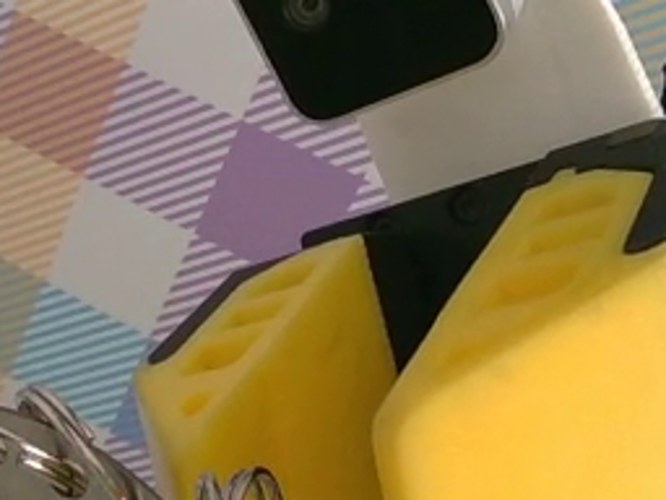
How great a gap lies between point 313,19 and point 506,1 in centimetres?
3.2

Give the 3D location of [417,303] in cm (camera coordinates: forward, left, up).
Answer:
(17.3, -1.4, -0.9)

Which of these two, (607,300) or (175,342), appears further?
(175,342)

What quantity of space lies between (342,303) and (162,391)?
3.4 cm

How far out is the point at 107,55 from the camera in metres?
0.67

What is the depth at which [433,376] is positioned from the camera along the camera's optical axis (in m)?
0.10

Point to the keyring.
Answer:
(235,498)

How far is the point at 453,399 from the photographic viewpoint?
99 millimetres

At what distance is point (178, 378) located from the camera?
13.3cm

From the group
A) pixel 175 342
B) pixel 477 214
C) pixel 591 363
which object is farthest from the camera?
pixel 477 214

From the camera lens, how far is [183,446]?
0.11 m

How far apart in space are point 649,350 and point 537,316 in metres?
0.01

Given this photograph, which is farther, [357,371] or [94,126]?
[94,126]

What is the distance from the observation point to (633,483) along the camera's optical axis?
0.10m

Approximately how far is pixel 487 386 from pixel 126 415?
68.3 cm

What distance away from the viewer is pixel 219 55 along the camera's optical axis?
0.66 meters

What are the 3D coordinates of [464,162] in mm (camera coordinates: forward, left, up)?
(186, -23, 16)

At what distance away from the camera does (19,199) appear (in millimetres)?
715
